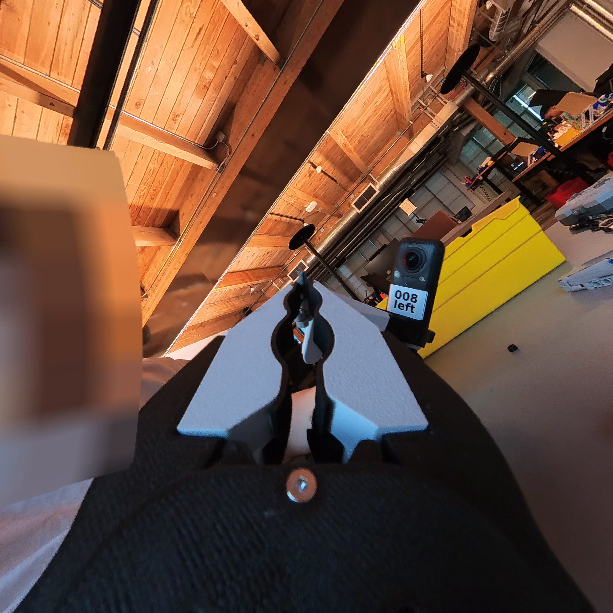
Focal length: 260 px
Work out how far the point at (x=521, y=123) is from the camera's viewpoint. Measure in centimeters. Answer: approx. 234.0 centimeters
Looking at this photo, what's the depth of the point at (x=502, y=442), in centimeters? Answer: approx. 17.3 centimeters
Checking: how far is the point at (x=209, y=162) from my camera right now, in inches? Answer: approx. 115.9 inches
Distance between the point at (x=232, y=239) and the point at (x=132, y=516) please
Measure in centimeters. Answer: approx. 379.3 centimeters
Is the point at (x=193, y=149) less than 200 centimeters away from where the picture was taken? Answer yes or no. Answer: no
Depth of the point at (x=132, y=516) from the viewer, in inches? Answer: approx. 1.8 inches
